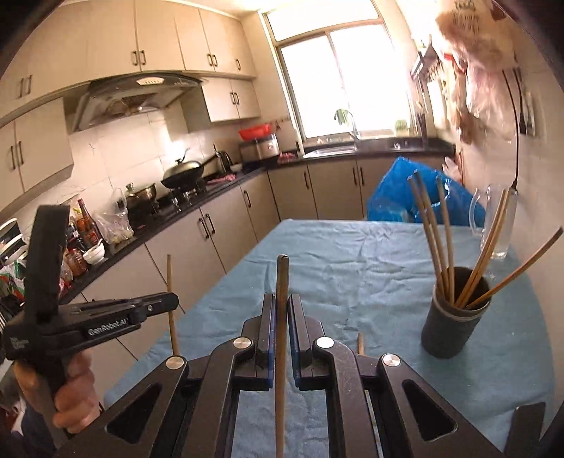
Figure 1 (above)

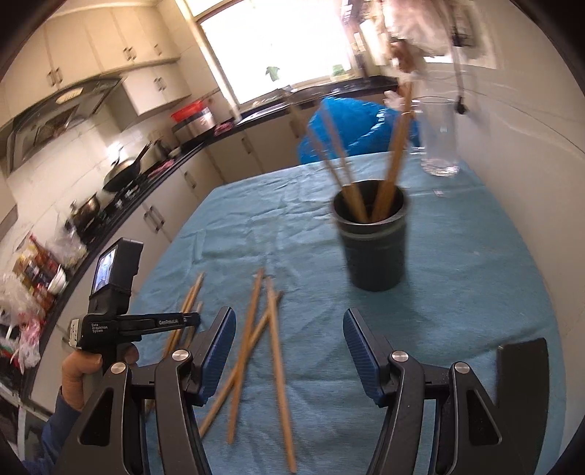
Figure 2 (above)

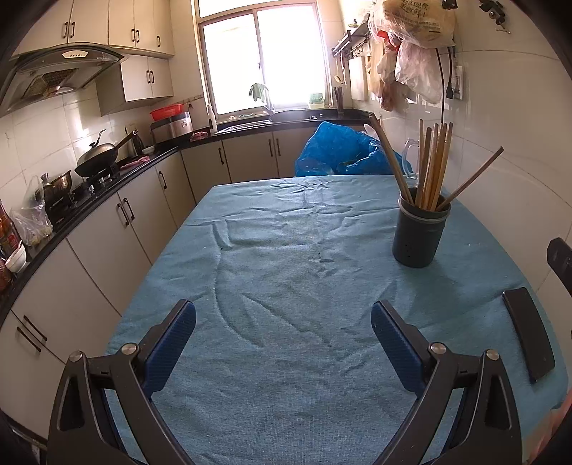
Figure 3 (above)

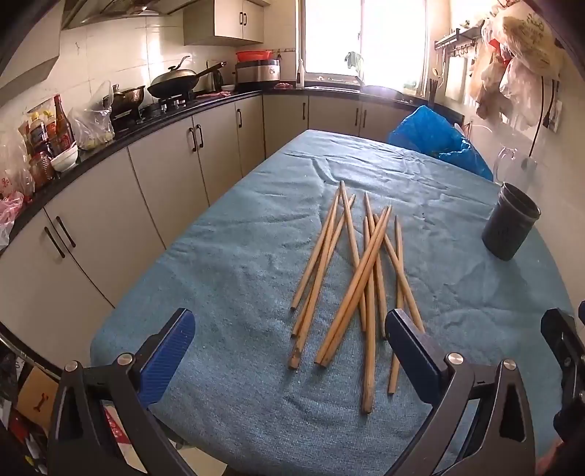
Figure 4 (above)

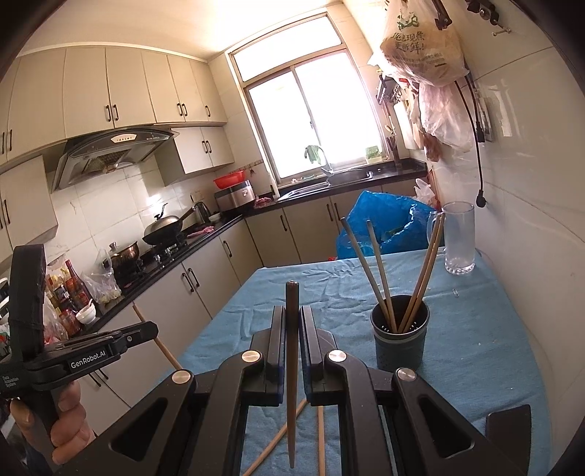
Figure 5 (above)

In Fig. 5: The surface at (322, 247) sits 170.5 cm from the camera.
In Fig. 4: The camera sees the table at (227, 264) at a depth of 23.0 cm.
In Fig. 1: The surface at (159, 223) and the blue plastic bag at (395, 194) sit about 105.3 cm from each other.
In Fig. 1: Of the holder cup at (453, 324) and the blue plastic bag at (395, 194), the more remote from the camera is the blue plastic bag.
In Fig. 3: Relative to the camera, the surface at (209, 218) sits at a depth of 49.0 cm.
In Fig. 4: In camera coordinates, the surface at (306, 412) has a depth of 12.7 cm.
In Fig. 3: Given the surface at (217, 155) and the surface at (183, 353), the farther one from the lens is the surface at (217, 155).
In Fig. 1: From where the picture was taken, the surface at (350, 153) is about 133.6 cm away.
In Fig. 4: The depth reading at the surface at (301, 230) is 27.5 cm.
